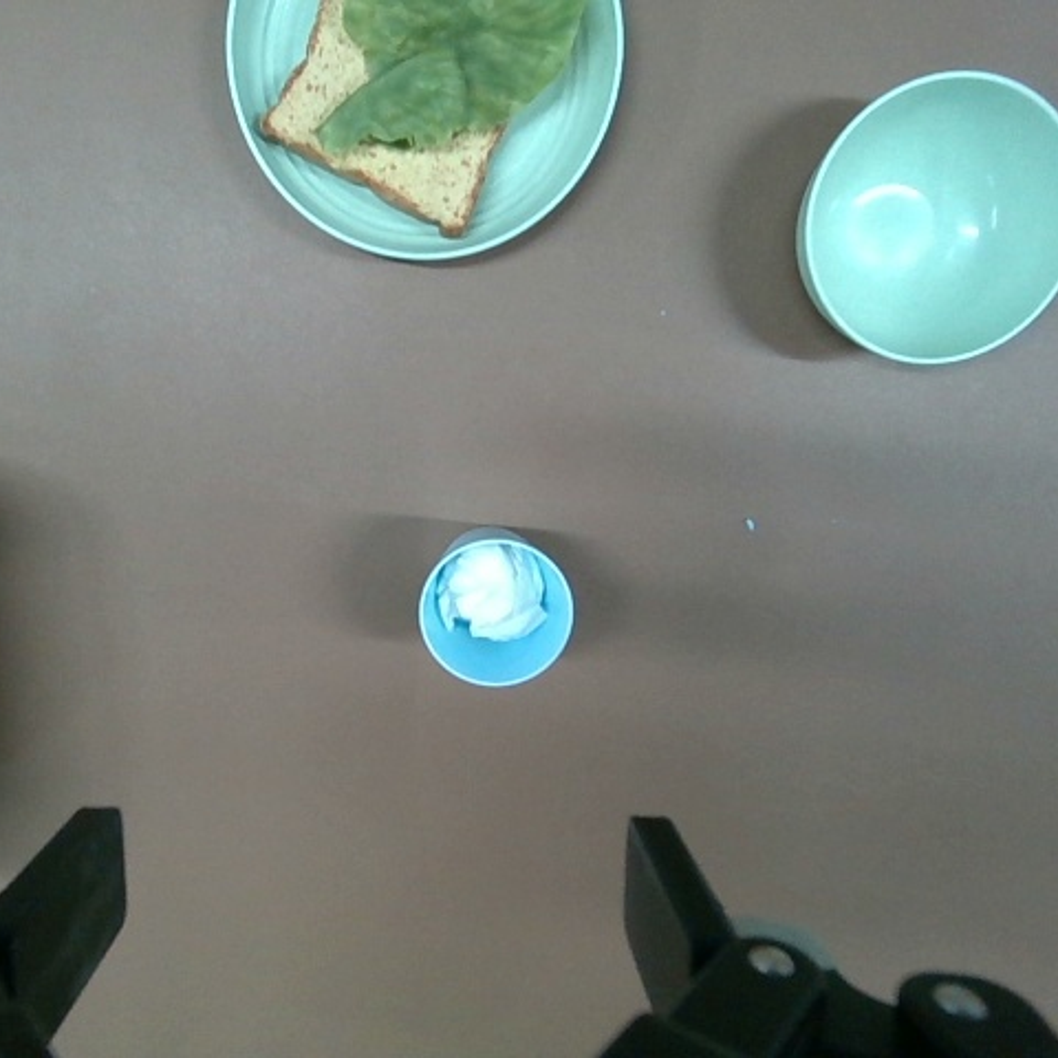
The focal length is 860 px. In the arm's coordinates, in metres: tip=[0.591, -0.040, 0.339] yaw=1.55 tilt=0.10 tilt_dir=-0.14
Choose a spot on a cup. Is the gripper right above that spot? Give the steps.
Cup: pixel (483, 662)
Going straight down, the gripper lands at: (419, 537)
Error right in the image ≈ 0.034 m
Error up in the image ≈ -0.056 m
Image right, in the arm's axes = (cos(yaw), sin(yaw)) = (cos(1.55), sin(1.55)) = (0.021, 1.000)
Image up, in the arm's axes = (-sin(yaw), cos(yaw)) = (-1.000, 0.021)
Move = error right × image right + error up × image up = 0.034 × (0.021, 1.000) + (-0.056) × (-1.000, 0.021) = (0.057, 0.033) m
New position = tip + move = (0.591, -0.040) + (0.057, 0.033) = (0.648, -0.007) m
Distance to move = √(0.057² + 0.033²) = 0.066 m
Lined up (within 0.02 m)? 0.066 ≥ 0.02, so no
